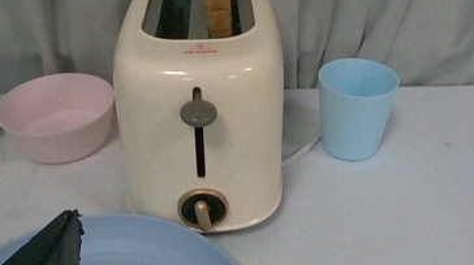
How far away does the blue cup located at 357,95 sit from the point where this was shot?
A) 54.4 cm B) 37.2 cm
A) 54.4 cm
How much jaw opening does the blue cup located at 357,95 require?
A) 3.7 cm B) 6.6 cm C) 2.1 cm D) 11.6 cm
B) 6.6 cm
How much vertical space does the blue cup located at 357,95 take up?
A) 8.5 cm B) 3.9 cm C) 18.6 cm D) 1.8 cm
A) 8.5 cm
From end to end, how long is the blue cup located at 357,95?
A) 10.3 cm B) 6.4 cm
A) 10.3 cm
